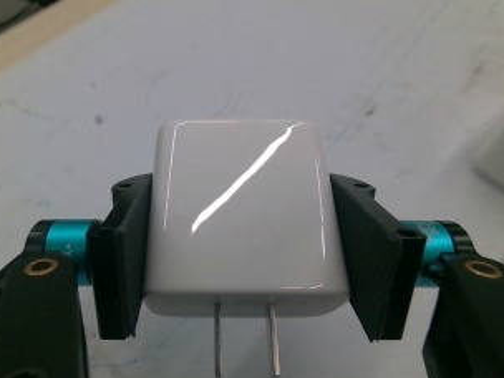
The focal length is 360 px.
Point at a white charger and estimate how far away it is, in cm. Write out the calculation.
Location: (244, 261)
Edges: (148, 249), (340, 249)
Span in pixels = 340 − 148 = 192 px
Actual span ≈ 4.7 cm
Distance from the camera = focal length × actual span / span in pixels = 360 × 4.7 / 192 = 8.8 cm
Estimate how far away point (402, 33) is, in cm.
23.0
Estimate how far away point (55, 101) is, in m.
0.218
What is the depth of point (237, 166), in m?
0.097
